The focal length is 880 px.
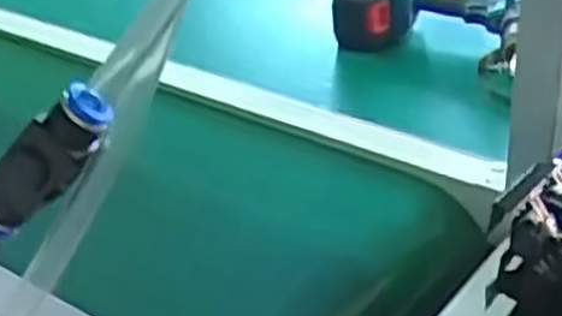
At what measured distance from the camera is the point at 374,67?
40.13 inches

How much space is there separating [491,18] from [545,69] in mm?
92

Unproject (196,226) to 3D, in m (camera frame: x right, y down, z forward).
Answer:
(-0.075, 0.061, 0.792)

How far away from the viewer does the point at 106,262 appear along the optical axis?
814mm

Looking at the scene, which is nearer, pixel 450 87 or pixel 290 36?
pixel 450 87

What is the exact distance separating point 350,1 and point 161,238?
1.184 feet

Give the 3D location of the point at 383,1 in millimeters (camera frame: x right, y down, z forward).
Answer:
(113, -173, 979)

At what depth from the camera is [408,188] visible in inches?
30.68

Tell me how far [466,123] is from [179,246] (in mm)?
315

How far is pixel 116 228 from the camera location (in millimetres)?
801

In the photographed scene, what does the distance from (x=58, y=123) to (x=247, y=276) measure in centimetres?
59.5

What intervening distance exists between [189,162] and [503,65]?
36.1 cm

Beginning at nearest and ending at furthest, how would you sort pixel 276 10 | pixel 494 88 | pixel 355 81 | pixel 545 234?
pixel 545 234, pixel 494 88, pixel 355 81, pixel 276 10

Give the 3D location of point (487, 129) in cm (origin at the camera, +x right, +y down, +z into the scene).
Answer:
(21.1, -2.9, 89.6)

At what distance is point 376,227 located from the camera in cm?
78.1

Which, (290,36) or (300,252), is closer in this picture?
(300,252)

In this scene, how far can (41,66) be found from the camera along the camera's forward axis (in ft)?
3.93

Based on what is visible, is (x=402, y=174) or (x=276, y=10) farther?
(x=276, y=10)

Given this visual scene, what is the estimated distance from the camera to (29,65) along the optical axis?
1210 millimetres

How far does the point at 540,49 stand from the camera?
0.87 meters

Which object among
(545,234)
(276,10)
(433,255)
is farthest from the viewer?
(276,10)

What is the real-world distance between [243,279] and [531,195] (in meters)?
0.31

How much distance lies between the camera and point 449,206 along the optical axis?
781 mm
